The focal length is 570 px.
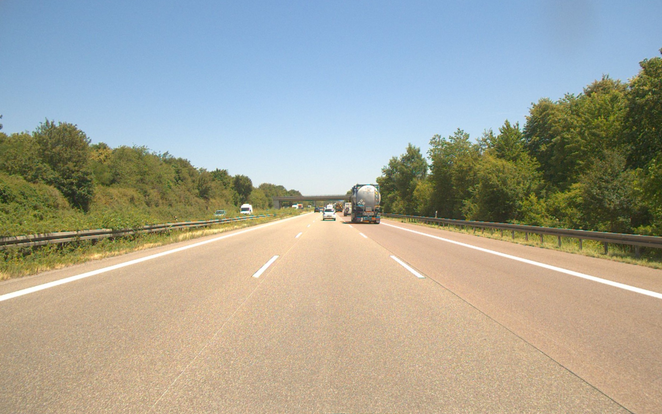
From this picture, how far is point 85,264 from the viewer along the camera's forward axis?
16084 millimetres

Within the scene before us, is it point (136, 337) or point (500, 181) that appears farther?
point (500, 181)

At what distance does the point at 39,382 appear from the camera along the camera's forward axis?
16.4 ft

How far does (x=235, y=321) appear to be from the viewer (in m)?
7.83

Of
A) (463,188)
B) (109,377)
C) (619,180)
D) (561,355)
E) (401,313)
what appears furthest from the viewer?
(463,188)

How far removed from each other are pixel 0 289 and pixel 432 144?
58.1 m

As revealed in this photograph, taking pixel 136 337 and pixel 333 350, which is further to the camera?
pixel 136 337

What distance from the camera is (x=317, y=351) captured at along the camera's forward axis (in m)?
6.15

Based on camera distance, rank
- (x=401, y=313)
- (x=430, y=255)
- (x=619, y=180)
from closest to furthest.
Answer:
(x=401, y=313) → (x=430, y=255) → (x=619, y=180)

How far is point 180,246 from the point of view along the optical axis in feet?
74.6

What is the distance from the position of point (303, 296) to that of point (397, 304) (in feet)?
5.79

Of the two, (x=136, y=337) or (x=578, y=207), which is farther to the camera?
(x=578, y=207)

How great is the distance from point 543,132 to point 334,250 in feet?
155

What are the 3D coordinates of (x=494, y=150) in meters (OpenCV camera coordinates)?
(15.82, -5.21, 55.14)

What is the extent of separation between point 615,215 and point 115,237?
24218 mm

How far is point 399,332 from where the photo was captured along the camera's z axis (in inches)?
280

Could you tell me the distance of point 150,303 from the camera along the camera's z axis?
9126 millimetres

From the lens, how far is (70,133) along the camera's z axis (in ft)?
236

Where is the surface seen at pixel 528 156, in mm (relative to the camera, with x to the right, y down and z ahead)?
(20407, -4976, 58701)

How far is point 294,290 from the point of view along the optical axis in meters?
10.8

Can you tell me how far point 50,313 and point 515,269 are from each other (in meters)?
10.5

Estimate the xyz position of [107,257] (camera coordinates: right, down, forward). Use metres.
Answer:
(-7.06, 1.52, 18.10)

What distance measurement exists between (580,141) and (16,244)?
121ft
